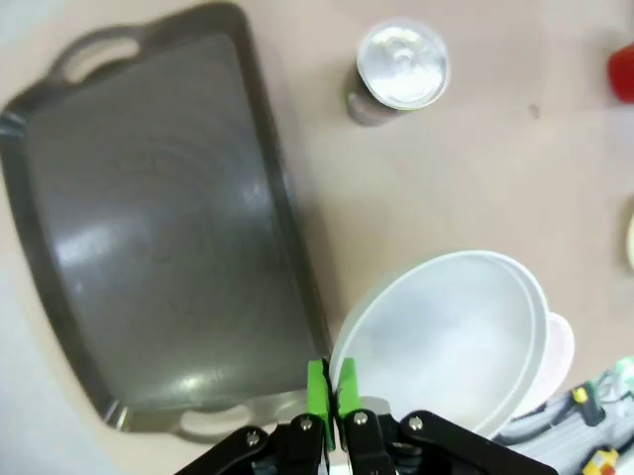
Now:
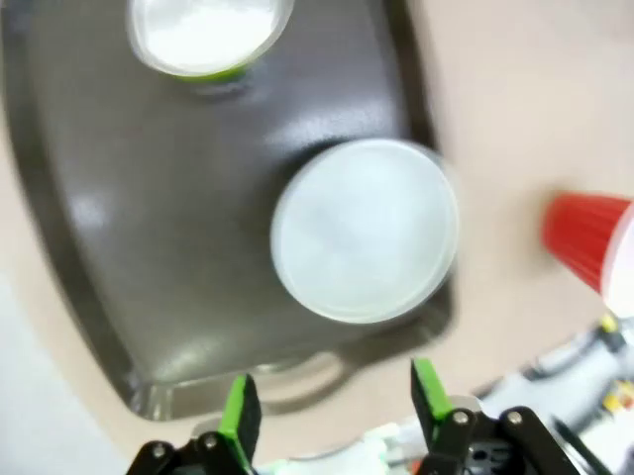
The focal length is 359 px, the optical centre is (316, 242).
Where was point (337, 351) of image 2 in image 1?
[252, 406]
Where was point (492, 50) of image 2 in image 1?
[393, 162]
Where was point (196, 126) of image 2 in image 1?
[141, 234]
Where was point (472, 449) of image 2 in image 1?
on the gripper
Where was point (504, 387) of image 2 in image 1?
hidden
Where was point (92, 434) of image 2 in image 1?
[79, 433]
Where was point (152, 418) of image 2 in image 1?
[116, 428]
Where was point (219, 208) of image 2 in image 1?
[158, 293]
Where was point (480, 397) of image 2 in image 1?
hidden
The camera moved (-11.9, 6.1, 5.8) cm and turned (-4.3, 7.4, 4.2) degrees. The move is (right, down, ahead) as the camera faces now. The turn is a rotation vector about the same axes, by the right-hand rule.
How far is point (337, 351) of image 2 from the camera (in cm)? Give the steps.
Match in image 1: (252, 406)
Lens distortion: too large to triangulate
Depth ~ 29.1 cm
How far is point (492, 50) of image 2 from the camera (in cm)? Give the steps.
Match in image 1: (393, 162)
Lens distortion: too large to triangulate
Depth ~ 23.2 cm
